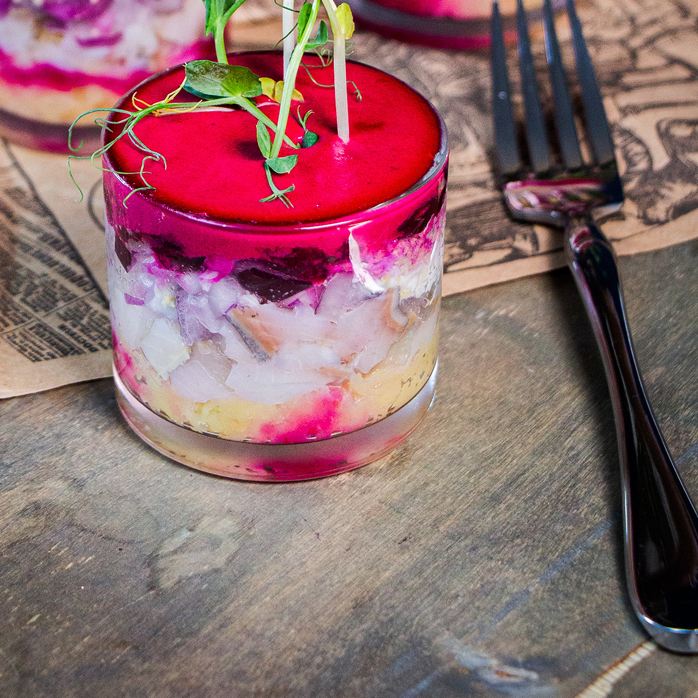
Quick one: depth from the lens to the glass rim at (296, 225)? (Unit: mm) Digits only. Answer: 433
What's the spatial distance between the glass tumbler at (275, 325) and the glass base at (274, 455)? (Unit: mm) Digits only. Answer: 38
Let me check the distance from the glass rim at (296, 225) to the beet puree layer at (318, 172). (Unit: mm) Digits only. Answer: 21
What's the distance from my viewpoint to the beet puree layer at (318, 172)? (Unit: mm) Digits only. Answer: 451
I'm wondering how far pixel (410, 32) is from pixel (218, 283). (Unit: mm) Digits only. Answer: 229
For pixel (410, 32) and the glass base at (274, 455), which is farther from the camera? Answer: pixel (410, 32)
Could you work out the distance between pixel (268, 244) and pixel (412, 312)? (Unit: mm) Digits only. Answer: 45
